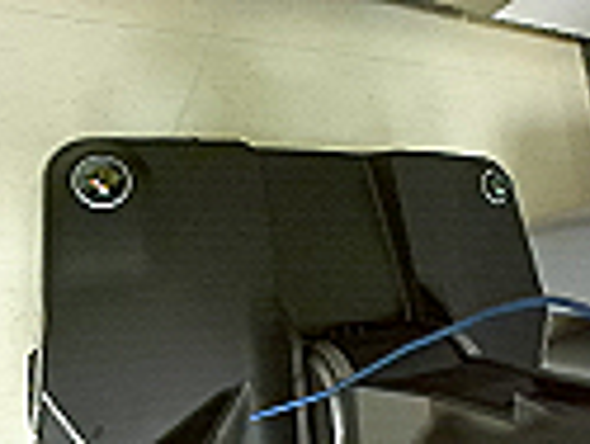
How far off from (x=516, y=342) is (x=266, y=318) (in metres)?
0.375

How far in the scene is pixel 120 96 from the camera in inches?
29.12

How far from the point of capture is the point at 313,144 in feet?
2.868

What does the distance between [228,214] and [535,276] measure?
481 mm

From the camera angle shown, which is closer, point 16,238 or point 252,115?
point 16,238

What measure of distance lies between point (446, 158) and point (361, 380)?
38.4cm

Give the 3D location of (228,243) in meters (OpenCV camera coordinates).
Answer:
(-0.071, 0.023, 0.466)

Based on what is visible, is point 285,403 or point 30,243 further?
point 30,243

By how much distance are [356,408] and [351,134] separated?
660 mm

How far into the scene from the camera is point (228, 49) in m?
0.833

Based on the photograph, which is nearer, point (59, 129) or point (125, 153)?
point (125, 153)

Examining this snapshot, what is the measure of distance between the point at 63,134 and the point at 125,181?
33.9 centimetres

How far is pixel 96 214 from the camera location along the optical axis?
43.2 centimetres

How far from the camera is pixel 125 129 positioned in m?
0.734

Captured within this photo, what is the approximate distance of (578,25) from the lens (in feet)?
3.510

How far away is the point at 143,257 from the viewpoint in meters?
0.439

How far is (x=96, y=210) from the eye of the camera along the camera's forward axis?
0.432 meters

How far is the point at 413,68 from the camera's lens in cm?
100.7

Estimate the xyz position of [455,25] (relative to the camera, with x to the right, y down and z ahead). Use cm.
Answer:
(41.2, -50.3, 108.4)

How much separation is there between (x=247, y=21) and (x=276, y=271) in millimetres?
586

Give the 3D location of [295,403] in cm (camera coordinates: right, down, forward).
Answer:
(0.0, 17.1, 40.3)

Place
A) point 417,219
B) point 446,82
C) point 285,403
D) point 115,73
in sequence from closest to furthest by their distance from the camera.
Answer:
1. point 285,403
2. point 417,219
3. point 115,73
4. point 446,82

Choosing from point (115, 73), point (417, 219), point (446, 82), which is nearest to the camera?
point (417, 219)
